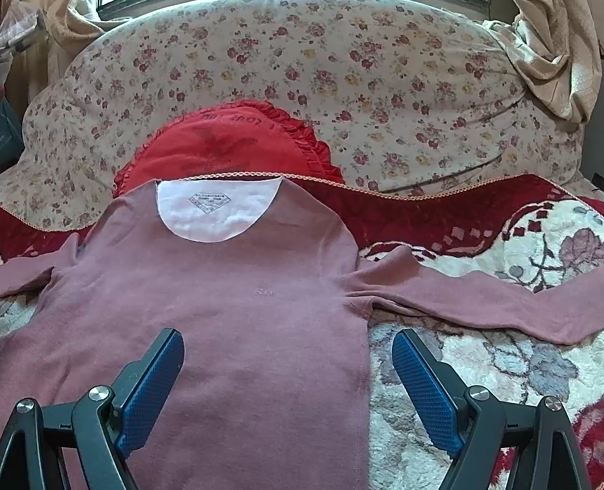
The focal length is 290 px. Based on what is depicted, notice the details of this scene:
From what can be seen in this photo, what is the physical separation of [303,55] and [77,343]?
1.999 feet

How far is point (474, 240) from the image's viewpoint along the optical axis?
0.429m

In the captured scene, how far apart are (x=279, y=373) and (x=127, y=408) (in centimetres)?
16.2

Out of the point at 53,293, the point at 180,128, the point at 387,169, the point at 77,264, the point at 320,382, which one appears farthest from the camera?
the point at 387,169

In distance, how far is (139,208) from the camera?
37.0cm

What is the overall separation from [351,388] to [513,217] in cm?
43.5

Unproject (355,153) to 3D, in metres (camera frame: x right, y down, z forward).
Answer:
(0.100, -0.168, 0.514)

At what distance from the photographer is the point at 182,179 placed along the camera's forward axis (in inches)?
15.84

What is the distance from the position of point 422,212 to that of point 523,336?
284mm

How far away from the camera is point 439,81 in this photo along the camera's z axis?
0.501m

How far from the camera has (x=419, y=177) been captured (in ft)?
1.632

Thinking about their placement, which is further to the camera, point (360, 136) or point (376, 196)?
point (360, 136)

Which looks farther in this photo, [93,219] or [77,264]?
[93,219]

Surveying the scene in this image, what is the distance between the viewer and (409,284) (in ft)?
1.056

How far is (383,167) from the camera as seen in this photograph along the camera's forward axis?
19.99 inches

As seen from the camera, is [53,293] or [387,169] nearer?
[53,293]

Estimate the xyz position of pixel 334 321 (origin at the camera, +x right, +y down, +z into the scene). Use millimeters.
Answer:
(30, 69, 257)

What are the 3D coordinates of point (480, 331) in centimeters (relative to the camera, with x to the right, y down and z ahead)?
(18.7, 8.7, 25.4)

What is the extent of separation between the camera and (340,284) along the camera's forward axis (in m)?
0.313

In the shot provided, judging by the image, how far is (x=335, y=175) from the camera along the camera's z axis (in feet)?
1.642

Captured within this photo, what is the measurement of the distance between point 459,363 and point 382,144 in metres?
0.420

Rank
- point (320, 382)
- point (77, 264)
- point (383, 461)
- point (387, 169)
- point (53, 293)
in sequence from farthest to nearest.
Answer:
1. point (387, 169)
2. point (77, 264)
3. point (53, 293)
4. point (320, 382)
5. point (383, 461)

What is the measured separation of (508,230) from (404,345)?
0.446m
